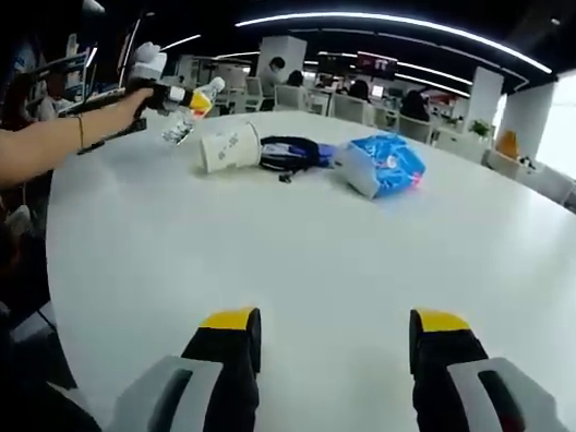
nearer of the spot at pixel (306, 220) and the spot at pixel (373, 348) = The spot at pixel (373, 348).
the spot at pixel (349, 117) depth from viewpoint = 2.68 m.
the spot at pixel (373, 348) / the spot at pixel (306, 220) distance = 0.16 m.
